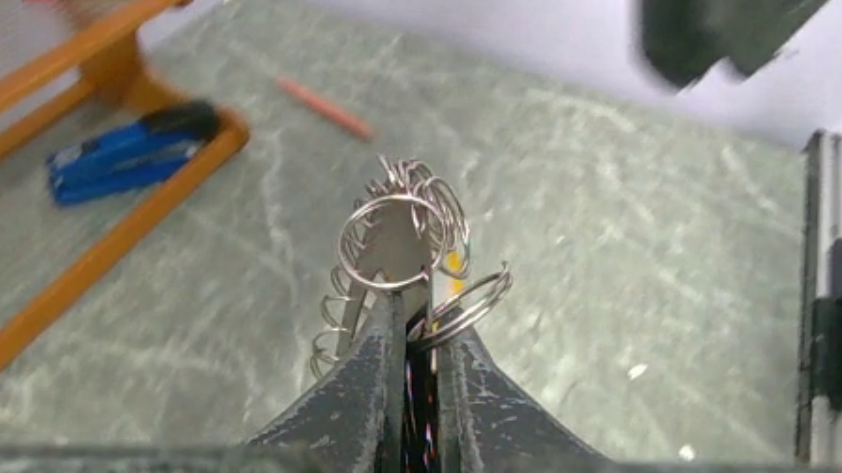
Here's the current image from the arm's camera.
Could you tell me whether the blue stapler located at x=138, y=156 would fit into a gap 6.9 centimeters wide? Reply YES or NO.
YES
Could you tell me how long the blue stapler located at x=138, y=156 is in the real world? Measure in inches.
6.0 inches
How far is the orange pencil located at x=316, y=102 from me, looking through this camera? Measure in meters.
0.767 meters
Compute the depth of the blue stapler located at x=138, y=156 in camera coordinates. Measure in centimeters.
63.4 centimeters
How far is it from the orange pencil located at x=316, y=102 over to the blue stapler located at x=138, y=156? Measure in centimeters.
20.0 centimeters
